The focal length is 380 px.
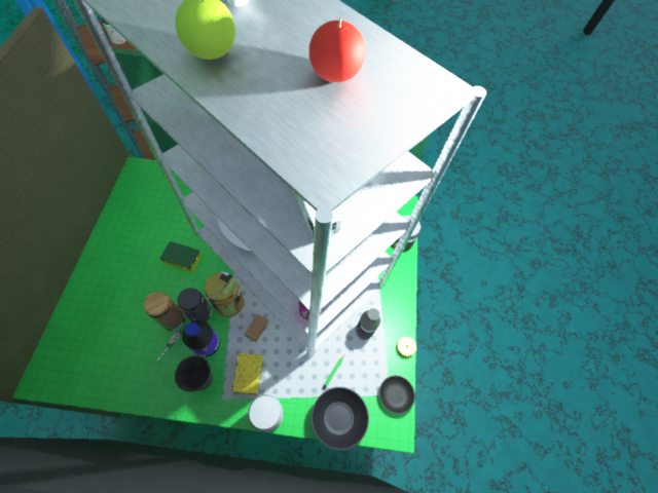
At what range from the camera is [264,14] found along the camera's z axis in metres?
0.537

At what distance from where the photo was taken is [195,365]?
935 mm

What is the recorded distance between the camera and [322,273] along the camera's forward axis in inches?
19.74

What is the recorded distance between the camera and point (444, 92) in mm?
486

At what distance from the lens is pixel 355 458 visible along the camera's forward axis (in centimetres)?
142.9

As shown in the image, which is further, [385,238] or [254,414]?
[254,414]

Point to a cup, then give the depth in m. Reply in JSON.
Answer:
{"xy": [193, 374], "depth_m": 0.952}

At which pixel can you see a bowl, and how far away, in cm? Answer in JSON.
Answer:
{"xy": [339, 418], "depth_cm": 92.6}

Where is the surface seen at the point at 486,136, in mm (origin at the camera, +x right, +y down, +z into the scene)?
(941, -659, 2253)

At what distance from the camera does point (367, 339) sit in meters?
1.023

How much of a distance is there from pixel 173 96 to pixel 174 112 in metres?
0.042

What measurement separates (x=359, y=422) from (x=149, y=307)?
0.568 metres

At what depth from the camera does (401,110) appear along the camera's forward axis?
46.6cm

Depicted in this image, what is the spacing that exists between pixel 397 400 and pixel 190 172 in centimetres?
73.7

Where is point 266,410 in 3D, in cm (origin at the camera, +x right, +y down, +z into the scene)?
(-13.6, 35.9, 82.8)

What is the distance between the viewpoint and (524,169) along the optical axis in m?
2.149

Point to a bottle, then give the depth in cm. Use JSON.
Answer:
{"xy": [200, 338], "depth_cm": 87.9}

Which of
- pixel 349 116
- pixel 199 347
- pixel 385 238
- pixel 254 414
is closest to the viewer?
pixel 349 116

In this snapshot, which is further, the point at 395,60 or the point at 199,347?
the point at 199,347

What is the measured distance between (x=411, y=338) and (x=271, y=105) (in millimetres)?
775
